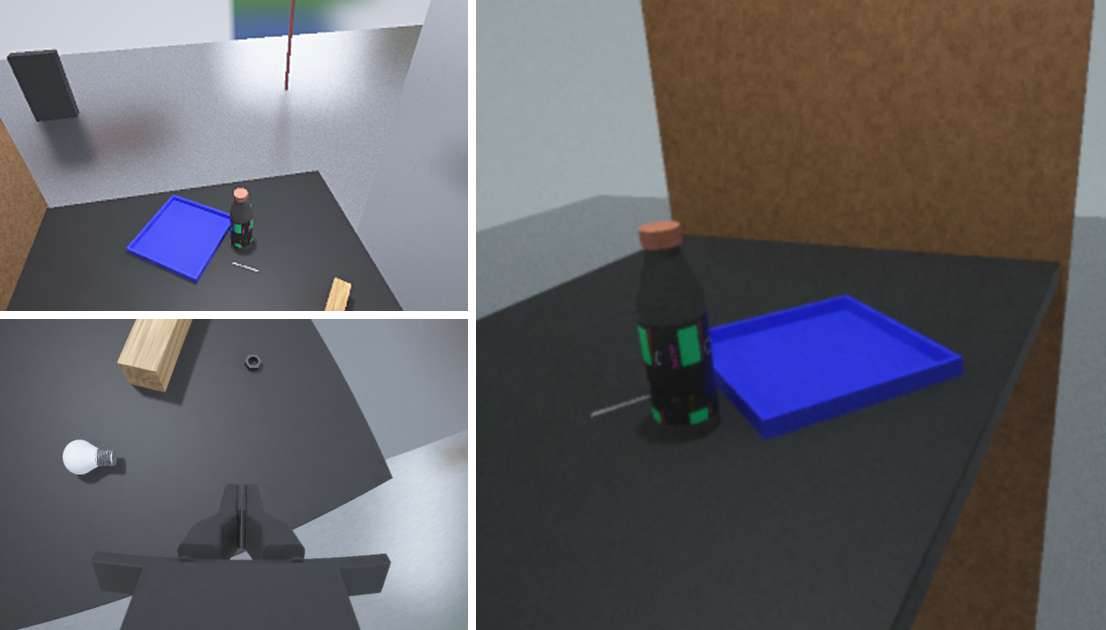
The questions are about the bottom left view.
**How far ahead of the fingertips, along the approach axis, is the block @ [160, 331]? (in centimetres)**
11.8

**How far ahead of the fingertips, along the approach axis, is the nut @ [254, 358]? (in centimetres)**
15.5

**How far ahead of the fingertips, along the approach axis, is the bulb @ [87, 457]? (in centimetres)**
8.2

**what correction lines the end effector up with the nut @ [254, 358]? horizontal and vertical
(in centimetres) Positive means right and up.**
(+1.1, +5.6)

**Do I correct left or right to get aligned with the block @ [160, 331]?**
left

